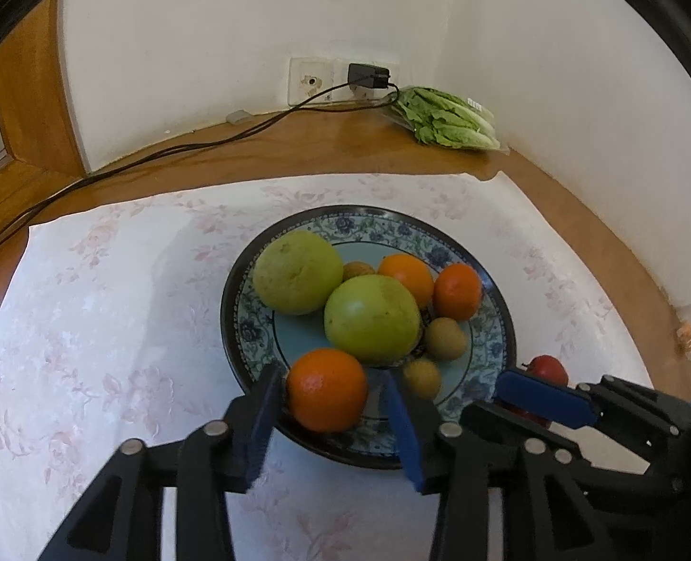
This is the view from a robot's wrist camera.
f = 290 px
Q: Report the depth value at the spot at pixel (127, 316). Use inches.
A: about 5.6 in
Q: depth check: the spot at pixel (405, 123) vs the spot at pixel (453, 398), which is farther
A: the spot at pixel (405, 123)
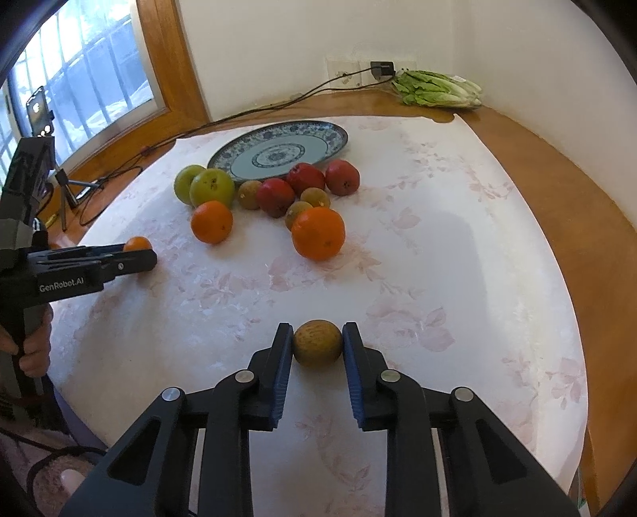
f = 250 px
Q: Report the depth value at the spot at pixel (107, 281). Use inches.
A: about 5.5 in
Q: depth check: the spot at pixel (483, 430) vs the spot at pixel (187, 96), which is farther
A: the spot at pixel (187, 96)
